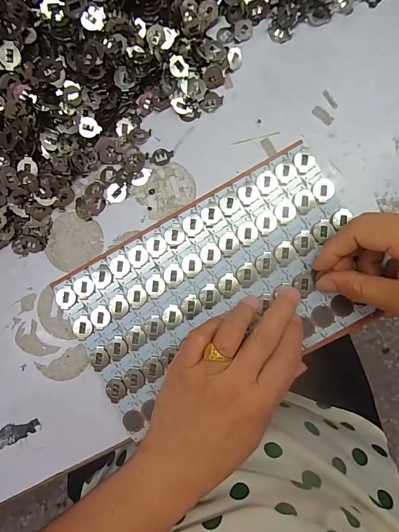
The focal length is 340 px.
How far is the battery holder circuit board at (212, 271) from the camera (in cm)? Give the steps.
Edges: (89, 365), (352, 215)
Real size ≈ 25.9 cm
Size in the image = √((352 − 89)² + (365 − 215)²) = 303 px
Depth = focal length × real size / size in the image = 340 × 25.9 / 303 = 29.1 cm
